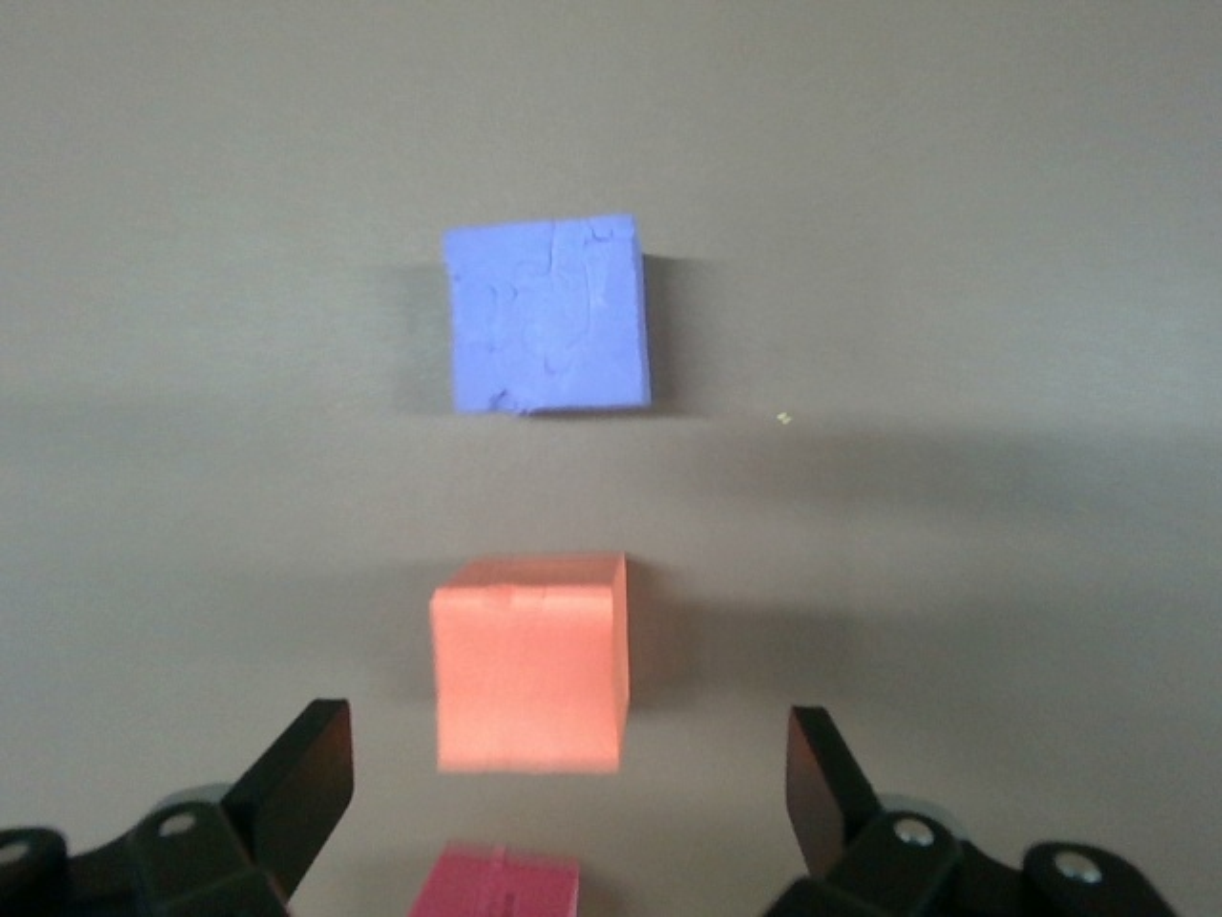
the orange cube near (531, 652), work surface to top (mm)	59
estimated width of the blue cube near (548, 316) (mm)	61
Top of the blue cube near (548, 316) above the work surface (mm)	59
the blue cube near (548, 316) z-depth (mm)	233
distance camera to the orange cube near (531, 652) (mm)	245
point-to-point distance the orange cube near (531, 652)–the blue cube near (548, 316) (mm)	110
